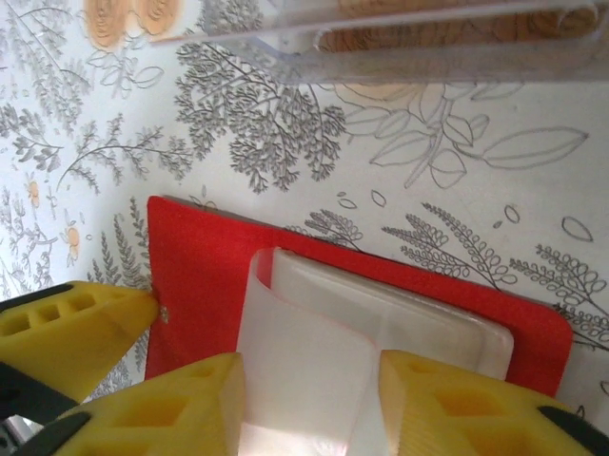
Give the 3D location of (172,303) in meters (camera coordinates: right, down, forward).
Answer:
(-0.061, 0.034, 0.167)

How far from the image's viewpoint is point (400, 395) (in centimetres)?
7.5

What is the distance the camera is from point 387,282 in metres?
0.108

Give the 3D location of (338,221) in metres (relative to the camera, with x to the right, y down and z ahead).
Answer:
(0.010, -0.002, 0.116)

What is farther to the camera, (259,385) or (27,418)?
(27,418)

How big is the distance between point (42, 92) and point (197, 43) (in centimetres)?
14.3

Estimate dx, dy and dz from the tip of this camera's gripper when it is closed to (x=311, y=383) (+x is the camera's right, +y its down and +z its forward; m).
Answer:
(0.000, 0.016, 0.029)

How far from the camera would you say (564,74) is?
7.9 centimetres

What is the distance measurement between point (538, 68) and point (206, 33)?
11.3cm

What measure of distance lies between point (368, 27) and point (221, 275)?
0.099m

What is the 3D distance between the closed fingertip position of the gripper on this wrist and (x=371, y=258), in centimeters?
3.6

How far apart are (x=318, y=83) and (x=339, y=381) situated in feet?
0.306

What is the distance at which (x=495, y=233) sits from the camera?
0.299 ft

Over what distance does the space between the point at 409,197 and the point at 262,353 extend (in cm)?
7.8

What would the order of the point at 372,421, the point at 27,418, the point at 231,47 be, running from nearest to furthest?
the point at 372,421 → the point at 231,47 → the point at 27,418

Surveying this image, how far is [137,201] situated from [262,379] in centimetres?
10.3

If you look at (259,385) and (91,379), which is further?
(91,379)

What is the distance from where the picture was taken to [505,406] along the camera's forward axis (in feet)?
0.211

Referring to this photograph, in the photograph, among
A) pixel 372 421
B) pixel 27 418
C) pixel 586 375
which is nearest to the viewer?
pixel 586 375

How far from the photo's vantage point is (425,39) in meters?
0.095

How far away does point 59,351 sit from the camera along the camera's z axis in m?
0.152

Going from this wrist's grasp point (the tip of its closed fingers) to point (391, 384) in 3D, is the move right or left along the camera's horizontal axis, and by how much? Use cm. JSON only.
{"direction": "right", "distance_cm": 1.7}

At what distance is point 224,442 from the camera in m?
0.073

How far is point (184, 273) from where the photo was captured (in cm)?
15.8

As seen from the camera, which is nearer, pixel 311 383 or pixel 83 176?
pixel 311 383

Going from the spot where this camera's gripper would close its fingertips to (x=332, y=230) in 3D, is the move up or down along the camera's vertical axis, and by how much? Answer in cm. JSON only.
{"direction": "up", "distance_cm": 3.5}

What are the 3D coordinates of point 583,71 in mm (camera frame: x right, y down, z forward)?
(58, -33, 77)
